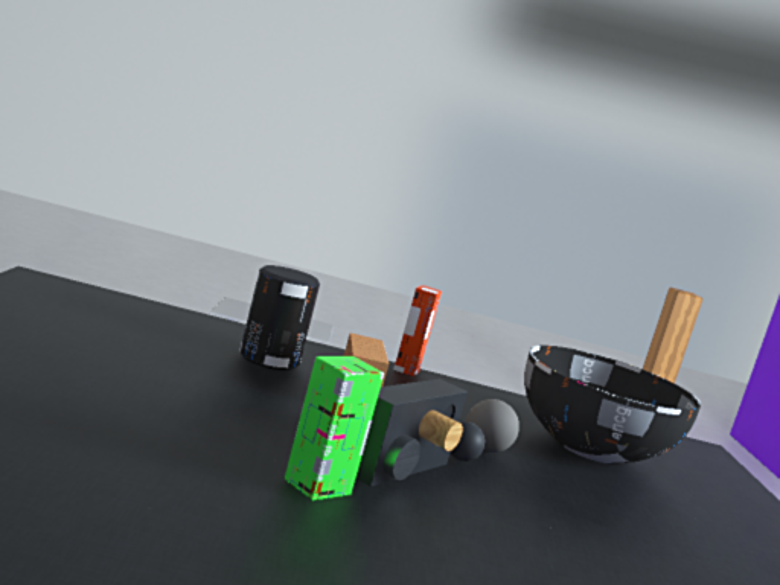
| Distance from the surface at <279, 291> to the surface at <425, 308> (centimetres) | 22.0 centimeters |
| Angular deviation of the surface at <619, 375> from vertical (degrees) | 5 deg |
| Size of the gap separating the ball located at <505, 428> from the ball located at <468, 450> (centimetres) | 0.9 centimeters |
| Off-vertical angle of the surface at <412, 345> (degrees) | 1 deg |
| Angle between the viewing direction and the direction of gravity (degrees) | 80 deg |
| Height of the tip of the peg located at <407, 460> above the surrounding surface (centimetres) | 1.1 centimeters |
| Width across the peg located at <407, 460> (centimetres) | 3.9 centimeters |
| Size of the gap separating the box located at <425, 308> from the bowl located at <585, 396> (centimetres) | 14.3 centimeters |
